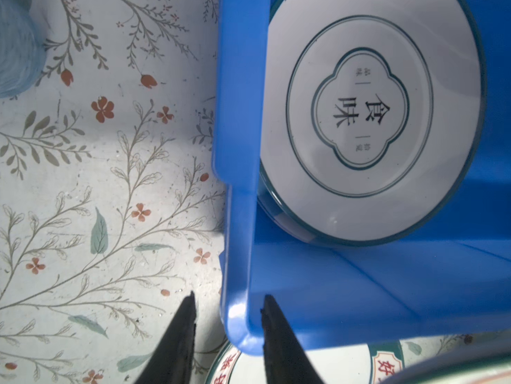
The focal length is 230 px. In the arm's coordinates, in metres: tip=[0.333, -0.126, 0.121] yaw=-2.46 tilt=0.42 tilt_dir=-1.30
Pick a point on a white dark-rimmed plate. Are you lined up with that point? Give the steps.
White dark-rimmed plate: pixel (375, 95)
Going straight down, the gripper lands at: (220, 293)
Gap right in the image ~ 0.135 m
Gap up in the image ~ 0.102 m
Image right, in the arm's axes = (cos(yaw), sin(yaw)) = (cos(-2.46), sin(-2.46)) = (-0.777, -0.630)
Image up, in the arm's axes = (-sin(yaw), cos(yaw)) = (0.630, -0.777)
Move = gap right * image right + gap up * image up = 0.135 * (-0.777, -0.630) + 0.102 * (0.630, -0.777) = (-0.041, -0.164) m
Target = tip + move = (0.333, -0.126) + (-0.041, -0.164) = (0.292, -0.290) m
Length of the move = sqrt((-0.041)**2 + (-0.164)**2) = 0.169 m
Lined up (within 0.02 m)? 0.169 >= 0.02, so no
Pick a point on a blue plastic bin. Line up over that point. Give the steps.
Blue plastic bin: pixel (470, 276)
Going straight down, the gripper lands at: (220, 293)
Gap right in the image ~ 0.191 m
Gap up in the image ~ -0.025 m (as if seen from straight overhead; perspective puts the point's pixel above the landing spot)
Image right, in the arm's axes = (cos(yaw), sin(yaw)) = (cos(-2.46), sin(-2.46)) = (-0.777, -0.630)
Image up, in the arm's axes = (-sin(yaw), cos(yaw)) = (0.630, -0.777)
Move = gap right * image right + gap up * image up = 0.191 * (-0.777, -0.630) + (-0.025) * (0.630, -0.777) = (-0.164, -0.101) m
Target = tip + move = (0.333, -0.126) + (-0.164, -0.101) = (0.169, -0.227) m
Length of the move = sqrt((-0.164)**2 + (-0.101)**2) = 0.193 m
Already lined up (within 0.02 m)? 0.193 >= 0.02, so no
